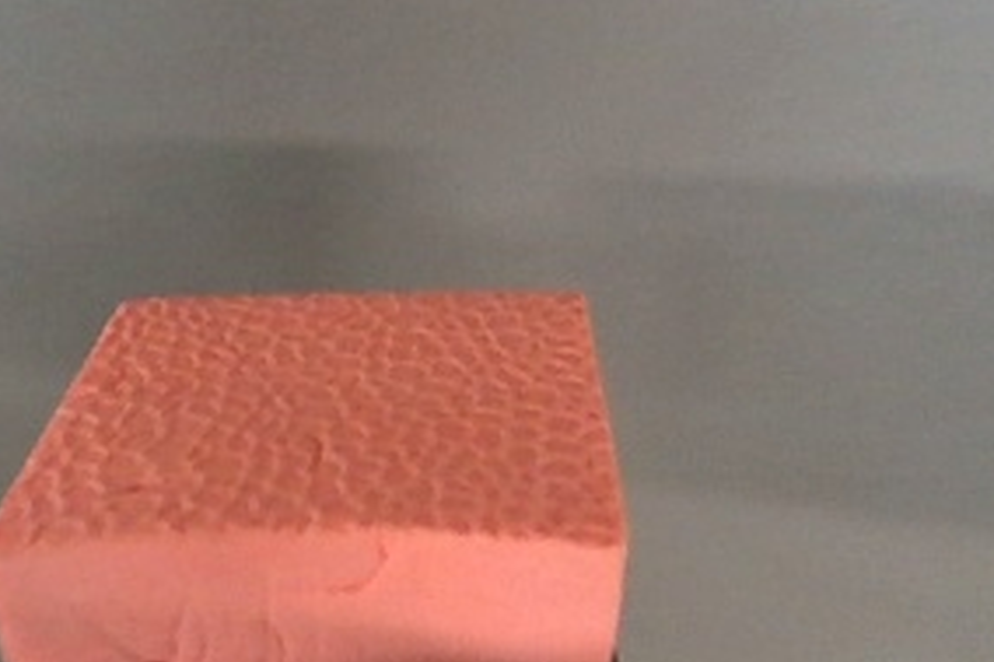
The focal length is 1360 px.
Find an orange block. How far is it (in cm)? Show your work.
Location: (302, 555)
Edges: (5, 660), (610, 660)
Apparent size = 610 - 5 = 605 px
True size ~ 5.7 cm
Distance = focal length * true size / apparent size = 1360 * 5.7 / 605 = 12.8 cm
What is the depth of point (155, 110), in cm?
28.4
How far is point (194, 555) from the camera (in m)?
0.125
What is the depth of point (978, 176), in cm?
25.9
